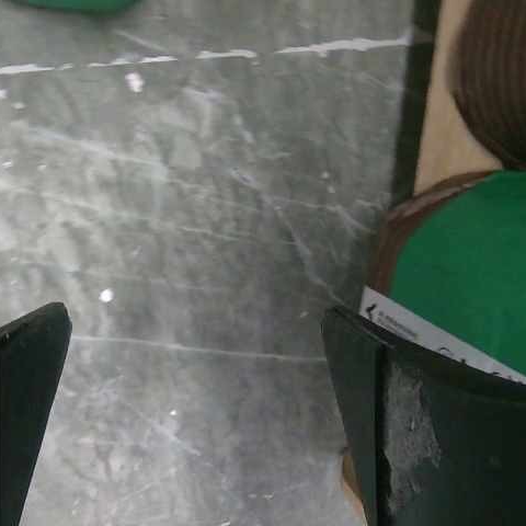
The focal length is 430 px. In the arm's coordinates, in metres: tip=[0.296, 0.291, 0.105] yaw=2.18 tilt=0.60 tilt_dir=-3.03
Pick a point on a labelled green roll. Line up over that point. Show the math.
Labelled green roll: pixel (465, 254)
Going straight down, the gripper lands at: (151, 231)
Gap right in the image ≈ 0.093 m
Gap up in the image ≈ 0.016 m, ignoring height (the point only appears below the landing spot because of the viewpoint)
Image right, in the arm's axes = (cos(yaw), sin(yaw)) = (cos(2.18), sin(2.18)) = (-0.572, 0.820)
Image up, in the arm's axes = (-sin(yaw), cos(yaw)) = (-0.820, -0.572)
Move = gap right × image right + gap up × image up = 0.093 × (-0.572, 0.820) + 0.016 × (-0.820, -0.572) = (-0.066, 0.067) m
Target = tip + move = (0.296, 0.291) + (-0.066, 0.067) = (0.230, 0.358) m
Length of the move = √((-0.066)² + 0.067²) = 0.094 m
Lined up already (within 0.02 m)? 0.094 ≥ 0.02, so no
